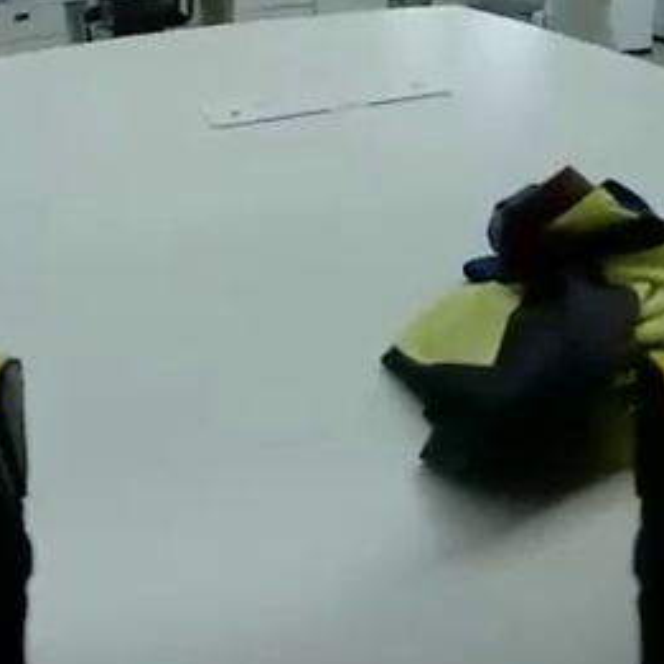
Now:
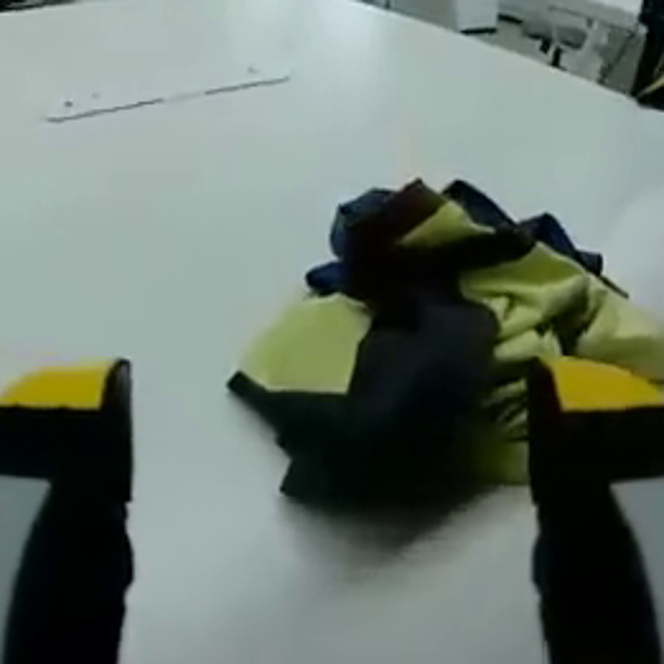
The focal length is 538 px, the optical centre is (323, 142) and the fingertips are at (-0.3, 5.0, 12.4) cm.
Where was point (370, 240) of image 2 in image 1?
[522, 225]
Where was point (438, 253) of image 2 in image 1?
[586, 237]
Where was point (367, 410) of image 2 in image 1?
[507, 385]
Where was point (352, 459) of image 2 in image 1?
[488, 431]
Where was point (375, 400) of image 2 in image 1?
[516, 375]
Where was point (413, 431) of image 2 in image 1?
[551, 402]
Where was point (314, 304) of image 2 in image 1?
[469, 290]
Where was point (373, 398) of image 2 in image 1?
[515, 372]
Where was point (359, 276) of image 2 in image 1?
[512, 258]
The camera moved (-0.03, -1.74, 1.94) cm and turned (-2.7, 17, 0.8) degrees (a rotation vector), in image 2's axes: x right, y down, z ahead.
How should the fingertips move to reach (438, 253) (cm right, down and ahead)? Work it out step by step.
In image 1: (586, 237)
Lens distortion: too large to triangulate
Depth ≈ 23.0 cm
Right of the camera ≈ 5.1 cm
Down from the camera ≈ 4.9 cm
Offset = (right, down, depth) - fingertips = (5.1, 4.9, 23.0) - (-0.3, 5.0, 12.4) = (5.4, -0.1, 10.6) cm
Is that point where the fingertips would close? no
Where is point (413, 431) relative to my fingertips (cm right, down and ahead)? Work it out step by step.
In image 1: (551, 402)
Lens distortion: noticeable, but triangulation still works here
With the camera's turn undone = (551, 402) rotated by (2.7, -17, -0.8) degrees = (380, 352)
Shift in y = 352 - 431 = -79 px
Pixels from centre = 352 - 142 = 210 px
Depth = (focal length · move down - pixels from centre · move ahead) / shift = (538 · (-1.74) - 210 · 1.94) / (-79) = (-936.12 - 407.4) / (-79) = -1343.52 / (-79) = 17.0 cm
Right of the camera ≈ 3.2 cm
Down from the camera ≈ 10.3 cm
Offset = (right, down, depth) - fingertips = (3.2, 10.3, 17.0) - (-0.3, 5.0, 12.4) = (3.5, 5.3, 4.6) cm
Is that point where the fingertips would close? no
